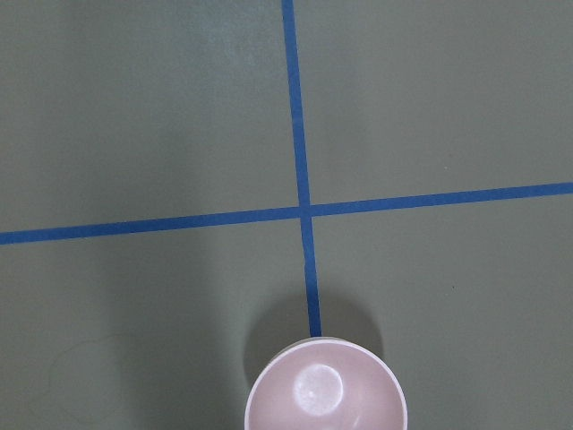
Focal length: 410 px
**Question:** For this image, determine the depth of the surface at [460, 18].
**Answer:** approximately 37.0 centimeters

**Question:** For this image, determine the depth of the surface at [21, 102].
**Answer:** approximately 34.8 centimeters

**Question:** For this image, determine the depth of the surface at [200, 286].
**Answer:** approximately 35.8 centimeters

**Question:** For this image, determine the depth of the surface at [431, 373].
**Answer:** approximately 37.1 centimeters

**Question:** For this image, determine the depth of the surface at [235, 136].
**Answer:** approximately 35.9 centimeters

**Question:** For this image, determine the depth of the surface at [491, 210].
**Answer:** approximately 37.3 centimeters

